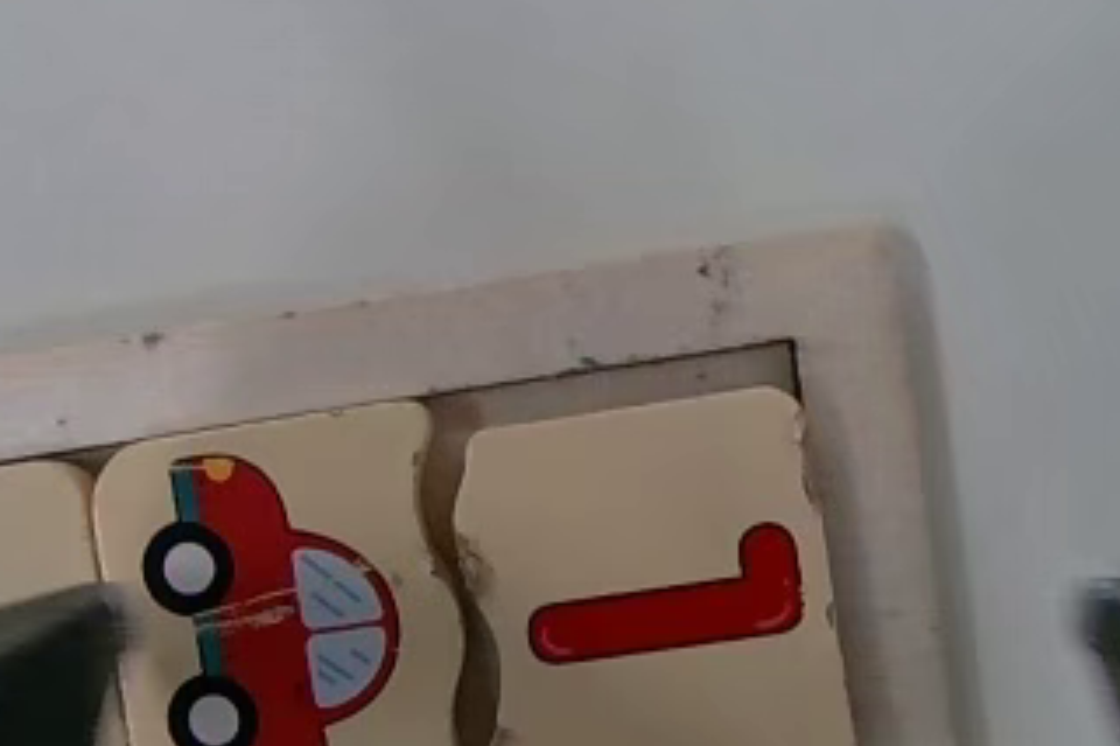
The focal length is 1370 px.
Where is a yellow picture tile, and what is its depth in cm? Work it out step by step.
Pixel: (638, 548)
Opposite edges: (499, 662), (832, 613)
Size in the image = sqrt((832 - 499)^2 + (662 - 613)^2) = 337 px
Actual size ≈ 2.5 cm
Depth = focal length * actual size / size in the image = 1370 * 2.5 / 337 = 10.2 cm
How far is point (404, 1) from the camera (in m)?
0.105
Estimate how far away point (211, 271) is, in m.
0.107
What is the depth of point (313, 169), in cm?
10.6
